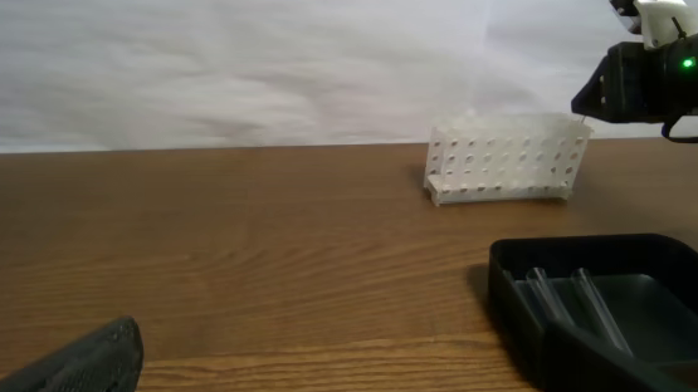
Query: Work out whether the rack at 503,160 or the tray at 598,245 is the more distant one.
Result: rack
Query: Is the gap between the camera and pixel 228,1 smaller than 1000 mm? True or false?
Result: True.
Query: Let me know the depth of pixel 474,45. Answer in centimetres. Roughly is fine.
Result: 60
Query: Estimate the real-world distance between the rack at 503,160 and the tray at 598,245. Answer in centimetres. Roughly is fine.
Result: 15
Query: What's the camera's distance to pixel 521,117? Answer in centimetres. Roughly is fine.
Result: 50
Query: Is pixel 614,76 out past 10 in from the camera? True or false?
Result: True.
